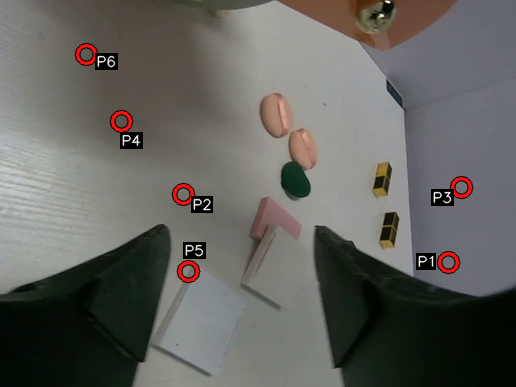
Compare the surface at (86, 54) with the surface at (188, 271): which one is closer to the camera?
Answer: surface at (86, 54)
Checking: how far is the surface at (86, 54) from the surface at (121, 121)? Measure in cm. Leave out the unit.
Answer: 5.8
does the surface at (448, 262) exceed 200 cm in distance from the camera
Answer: No.
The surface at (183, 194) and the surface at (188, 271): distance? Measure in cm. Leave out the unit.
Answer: 7.3
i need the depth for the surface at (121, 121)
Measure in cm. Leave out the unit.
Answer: 27.1
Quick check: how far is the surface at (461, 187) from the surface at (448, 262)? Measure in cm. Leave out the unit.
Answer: 18.4
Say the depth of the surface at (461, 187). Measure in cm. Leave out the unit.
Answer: 75.2
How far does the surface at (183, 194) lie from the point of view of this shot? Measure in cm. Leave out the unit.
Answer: 30.6
